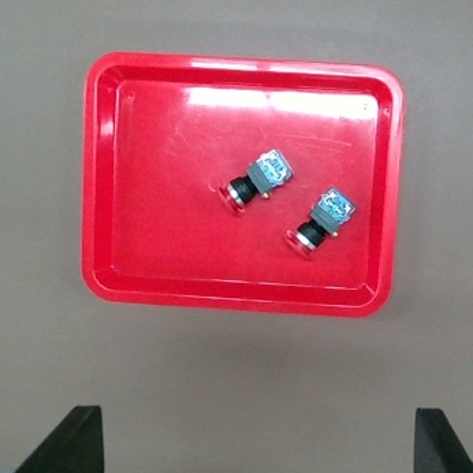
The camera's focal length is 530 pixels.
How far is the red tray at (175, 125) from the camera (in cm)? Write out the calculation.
Physical size: about 32.9 cm
Edge pixels: (84, 174), (396, 193)
Size in the image = sqrt((396 - 84)^2 + (193 - 174)^2) = 313 px
Distance = focal length * physical size / size in the image = 530 * 32.9 / 313 = 55.7 cm
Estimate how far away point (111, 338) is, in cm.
60.4
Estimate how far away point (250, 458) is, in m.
0.615
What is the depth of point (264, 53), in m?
0.566
